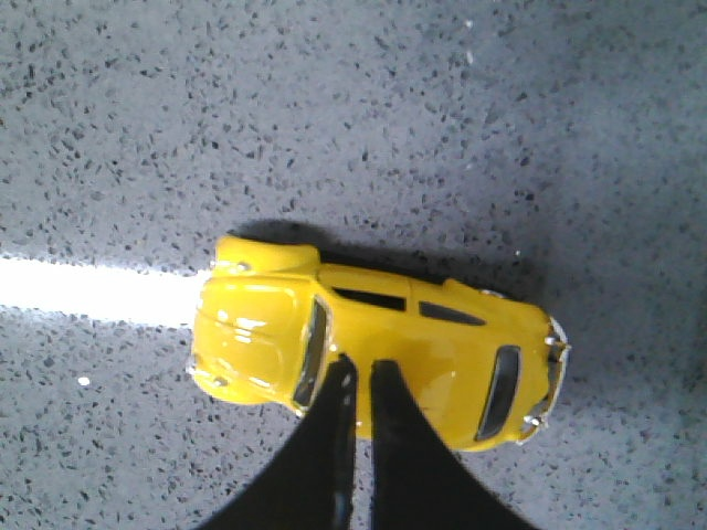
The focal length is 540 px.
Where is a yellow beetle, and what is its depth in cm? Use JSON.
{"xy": [479, 356], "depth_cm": 13.8}
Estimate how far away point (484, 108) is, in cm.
16.2
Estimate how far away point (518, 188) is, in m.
0.165
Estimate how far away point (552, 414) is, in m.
0.174
